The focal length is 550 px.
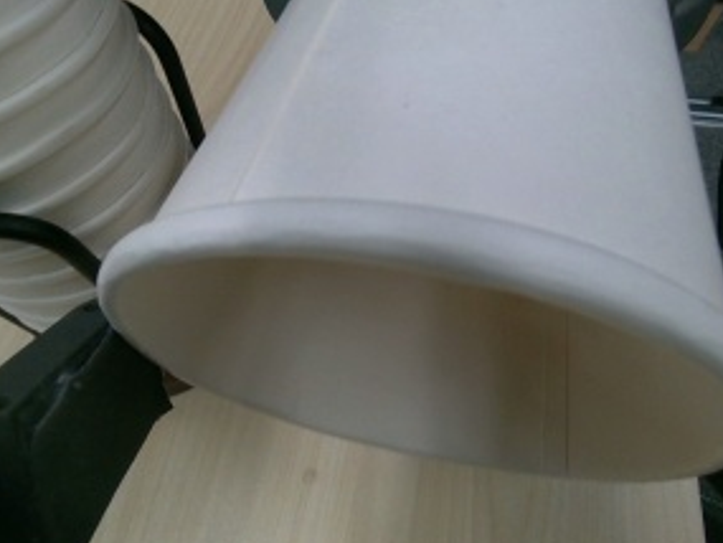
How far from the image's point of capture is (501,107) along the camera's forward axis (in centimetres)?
5.5

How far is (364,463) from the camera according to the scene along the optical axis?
0.736ft

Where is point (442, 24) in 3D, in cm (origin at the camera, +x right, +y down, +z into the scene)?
(0.9, -2.8, 6.3)

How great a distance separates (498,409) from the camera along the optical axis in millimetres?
104

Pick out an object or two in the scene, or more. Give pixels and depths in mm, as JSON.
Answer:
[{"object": "cup", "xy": [470, 224], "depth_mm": 45}]

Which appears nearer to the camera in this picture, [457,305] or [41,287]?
[457,305]

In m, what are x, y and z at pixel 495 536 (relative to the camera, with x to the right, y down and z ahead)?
(0.051, 0.101, 0.210)

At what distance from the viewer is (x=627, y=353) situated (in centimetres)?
8.4

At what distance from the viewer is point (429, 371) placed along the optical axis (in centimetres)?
11.3

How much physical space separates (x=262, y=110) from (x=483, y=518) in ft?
0.652

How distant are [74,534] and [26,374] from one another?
2.1 centimetres

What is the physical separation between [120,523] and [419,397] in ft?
0.538

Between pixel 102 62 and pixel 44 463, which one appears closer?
pixel 44 463

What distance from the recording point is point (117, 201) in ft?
0.504

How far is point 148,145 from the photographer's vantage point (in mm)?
158

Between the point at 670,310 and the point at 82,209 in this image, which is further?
the point at 82,209

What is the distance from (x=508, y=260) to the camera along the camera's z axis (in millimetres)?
44

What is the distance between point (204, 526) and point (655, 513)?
0.175 meters
